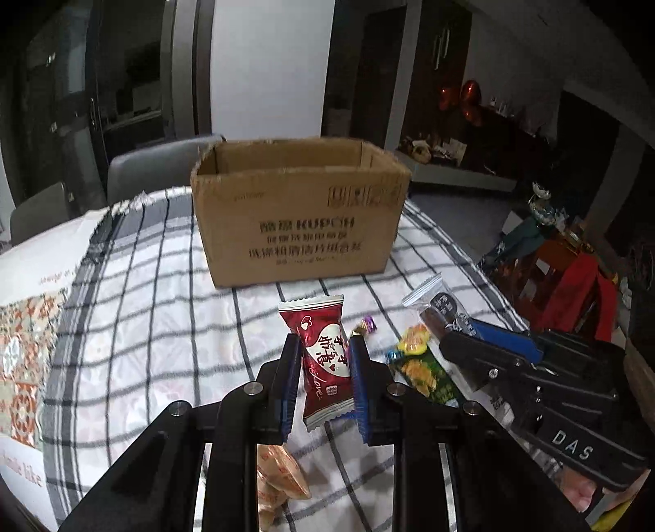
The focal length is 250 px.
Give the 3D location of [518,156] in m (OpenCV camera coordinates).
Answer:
(2.642, -1.662, 2.365)

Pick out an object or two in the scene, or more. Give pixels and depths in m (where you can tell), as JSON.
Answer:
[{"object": "red heart-printed snack packet", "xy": [321, 360], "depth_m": 0.112}, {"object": "dark clear-ended snack bar", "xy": [440, 307]}, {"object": "open brown cardboard box", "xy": [301, 213], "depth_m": 0.252}, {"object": "black-and-white checked tablecloth", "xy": [156, 327], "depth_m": 0.252}]

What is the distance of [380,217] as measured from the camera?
0.913 ft

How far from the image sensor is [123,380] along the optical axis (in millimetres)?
196

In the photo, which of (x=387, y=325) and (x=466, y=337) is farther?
(x=387, y=325)

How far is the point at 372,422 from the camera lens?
0.223ft

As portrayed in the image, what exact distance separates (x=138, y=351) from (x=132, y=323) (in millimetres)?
46

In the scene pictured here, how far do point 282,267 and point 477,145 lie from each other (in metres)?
2.999

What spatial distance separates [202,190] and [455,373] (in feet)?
1.086

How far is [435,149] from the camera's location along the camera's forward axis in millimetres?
2082

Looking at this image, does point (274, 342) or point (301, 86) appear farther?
point (301, 86)

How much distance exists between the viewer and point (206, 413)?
69 mm

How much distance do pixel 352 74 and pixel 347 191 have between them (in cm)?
353.8

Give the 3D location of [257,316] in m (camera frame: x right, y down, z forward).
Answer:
(-0.078, 0.045, 0.283)

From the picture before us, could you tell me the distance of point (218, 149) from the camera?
0.990 feet

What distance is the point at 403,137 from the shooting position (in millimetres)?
2146

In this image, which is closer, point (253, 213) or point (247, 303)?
point (253, 213)

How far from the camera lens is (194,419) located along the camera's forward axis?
65 mm
